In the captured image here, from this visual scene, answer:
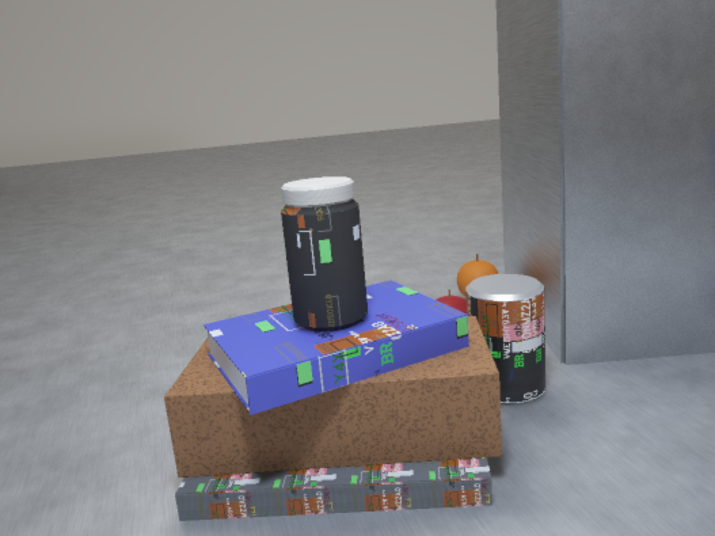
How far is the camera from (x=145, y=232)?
1591 millimetres

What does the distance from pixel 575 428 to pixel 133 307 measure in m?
0.712

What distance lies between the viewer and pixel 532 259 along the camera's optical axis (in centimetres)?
74.0

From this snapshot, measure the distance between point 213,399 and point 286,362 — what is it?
0.072m

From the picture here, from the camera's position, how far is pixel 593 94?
57.6 cm

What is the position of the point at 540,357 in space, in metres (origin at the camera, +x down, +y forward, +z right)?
(0.084, 0.577, 0.173)

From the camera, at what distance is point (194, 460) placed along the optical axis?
47.7 cm

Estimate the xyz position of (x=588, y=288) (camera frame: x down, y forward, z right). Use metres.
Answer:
(0.021, 0.628, 0.239)

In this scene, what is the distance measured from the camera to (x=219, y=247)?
4.429ft

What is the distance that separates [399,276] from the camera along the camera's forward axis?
1.023 metres

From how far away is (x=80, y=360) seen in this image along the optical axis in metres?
0.795

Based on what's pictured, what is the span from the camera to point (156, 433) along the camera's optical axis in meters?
0.598

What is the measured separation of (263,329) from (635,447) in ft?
1.042

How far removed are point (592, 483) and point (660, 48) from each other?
1.309 ft

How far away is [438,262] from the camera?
1081 mm

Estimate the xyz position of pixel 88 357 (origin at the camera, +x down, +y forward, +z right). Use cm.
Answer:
(11.3, 80.1, -34.1)
